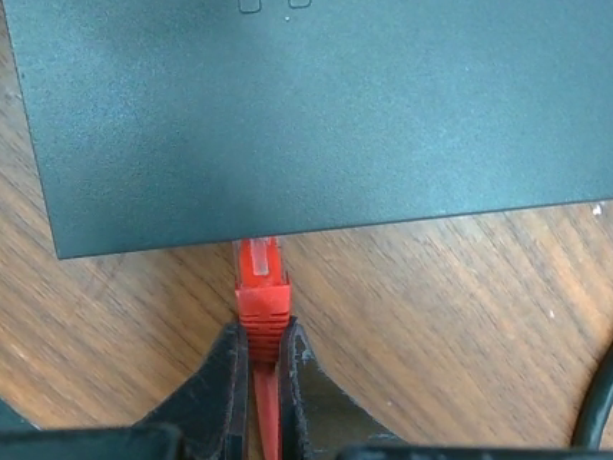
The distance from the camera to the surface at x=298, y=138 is 115 millimeters.
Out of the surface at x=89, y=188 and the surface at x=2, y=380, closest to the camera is the surface at x=89, y=188.
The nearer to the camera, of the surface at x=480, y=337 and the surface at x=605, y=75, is the surface at x=605, y=75.
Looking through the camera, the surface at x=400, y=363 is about 157 millimeters away.
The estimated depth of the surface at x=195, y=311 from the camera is 148 millimeters.
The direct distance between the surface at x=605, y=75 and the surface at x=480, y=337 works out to 74 millimeters.
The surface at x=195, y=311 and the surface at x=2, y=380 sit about 57 millimeters from each other.
